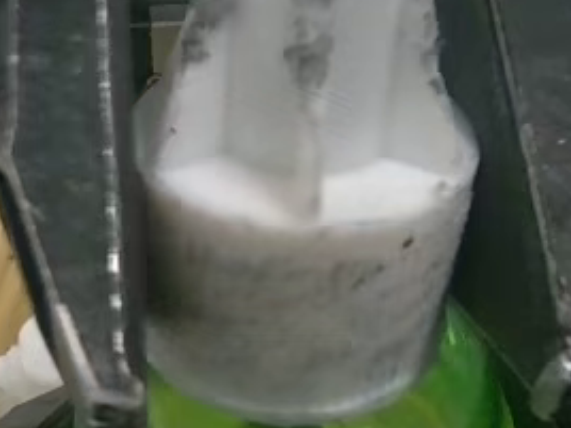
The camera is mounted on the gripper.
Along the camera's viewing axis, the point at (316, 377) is 6.0 cm out.
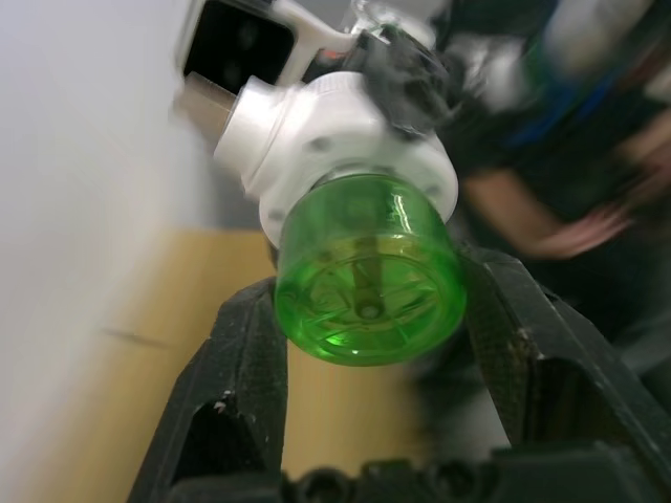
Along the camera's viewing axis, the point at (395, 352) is 10.2 cm out.
